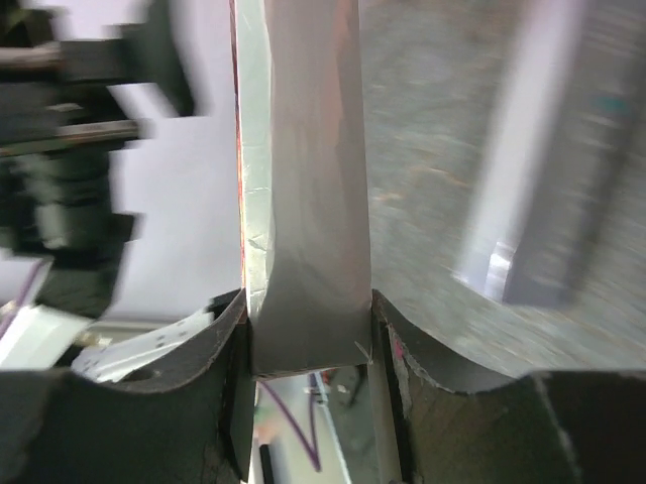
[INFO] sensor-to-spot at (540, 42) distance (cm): 19.4
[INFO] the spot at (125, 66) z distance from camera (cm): 25.5
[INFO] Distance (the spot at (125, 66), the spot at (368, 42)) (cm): 35.5
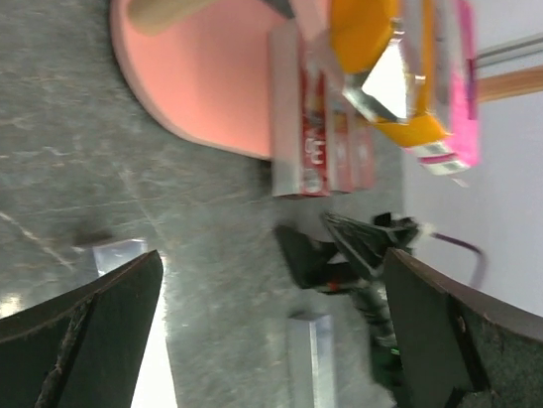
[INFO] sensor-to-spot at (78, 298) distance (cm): 9.6
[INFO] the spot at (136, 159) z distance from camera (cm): 33.7
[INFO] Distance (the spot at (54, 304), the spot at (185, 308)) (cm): 28.6
